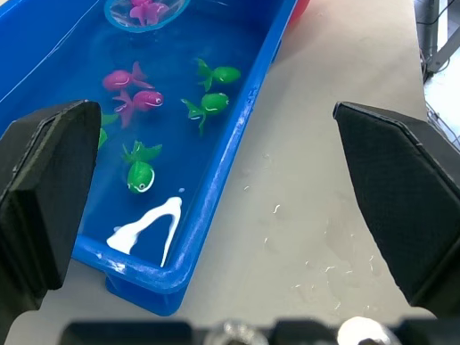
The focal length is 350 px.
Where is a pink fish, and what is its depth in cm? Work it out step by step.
Pixel: (145, 100)
Opposite edges: (117, 112), (152, 91)
Apparent span = √((152 − 117)² + (112 − 91)²) = 41 px
Actual span ≈ 3.3 cm
Depth = focal length × actual span / apparent span = 350 × 3.3 / 41 = 28.2 cm
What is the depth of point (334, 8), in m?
0.41
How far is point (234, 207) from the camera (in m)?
0.24
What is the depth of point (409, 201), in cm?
6.9
